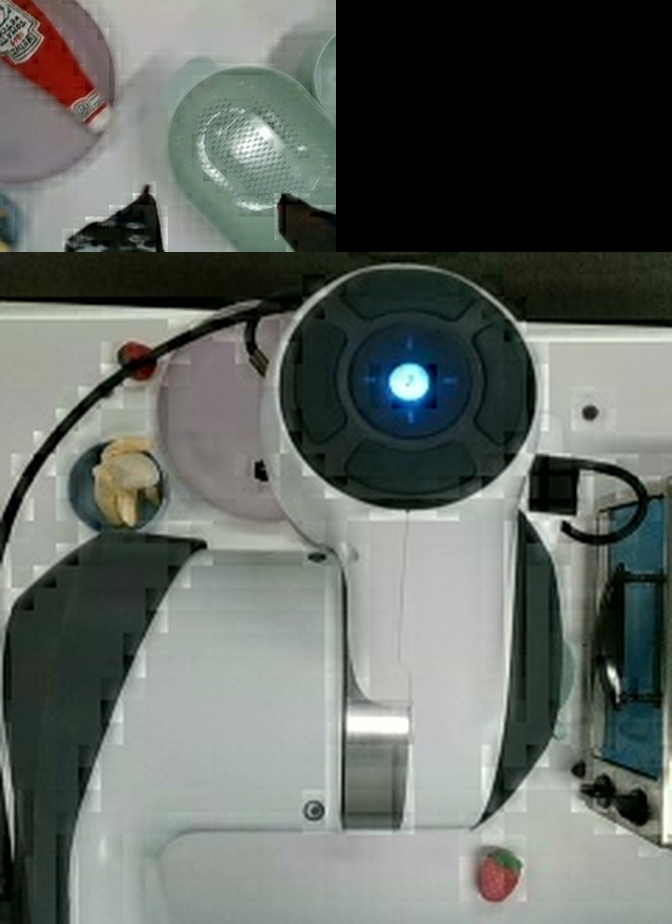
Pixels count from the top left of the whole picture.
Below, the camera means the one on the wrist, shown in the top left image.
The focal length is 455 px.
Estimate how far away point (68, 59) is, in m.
0.540
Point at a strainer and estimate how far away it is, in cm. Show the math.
Location: (264, 156)
Edges: (206, 216), (322, 113)
Apparent size = √((322 − 206)² + (216 − 113)²) = 155 px
Actual size ≈ 17.7 cm
Depth = focal length × actual size ÷ apparent size = 455 × 17.7 ÷ 155 = 52.0 cm
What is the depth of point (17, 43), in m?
0.531
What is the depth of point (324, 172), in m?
0.539
